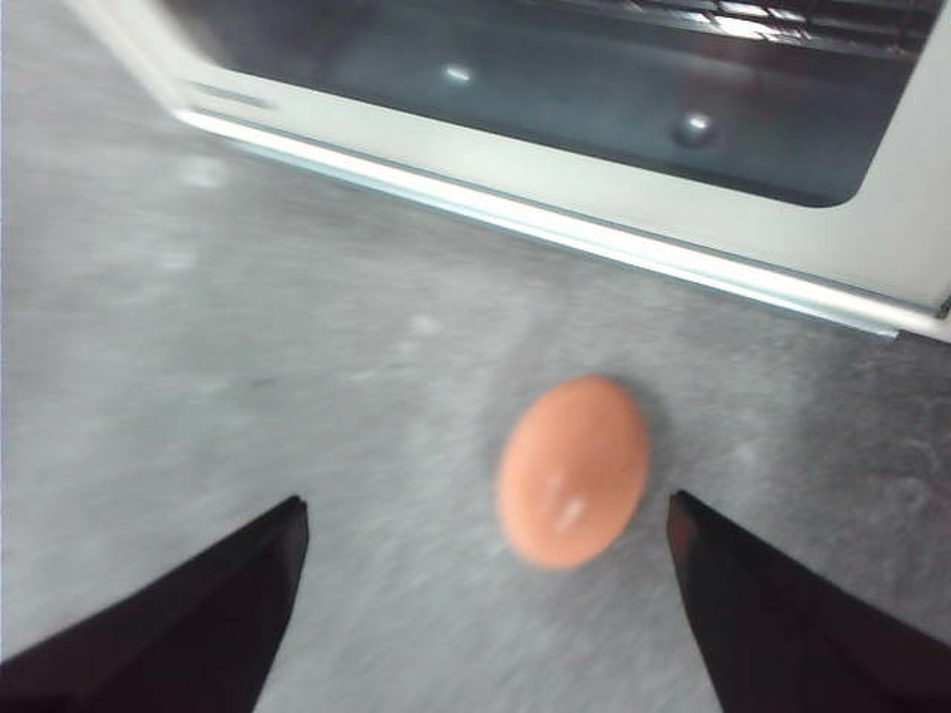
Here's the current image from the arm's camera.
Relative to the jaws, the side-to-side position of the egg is 24 millimeters to the right.
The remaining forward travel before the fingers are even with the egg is 61 millimeters.
